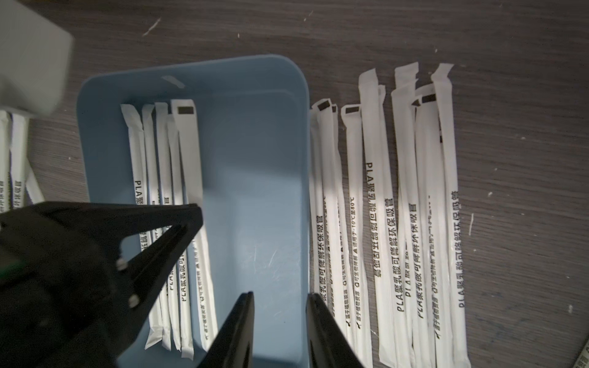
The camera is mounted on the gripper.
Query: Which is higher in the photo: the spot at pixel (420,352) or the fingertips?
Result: the fingertips
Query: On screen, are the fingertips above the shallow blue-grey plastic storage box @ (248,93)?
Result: no
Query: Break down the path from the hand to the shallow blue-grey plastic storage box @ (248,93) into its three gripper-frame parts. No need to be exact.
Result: 0.03 metres to the left; 0.07 metres up; 0.12 metres forward
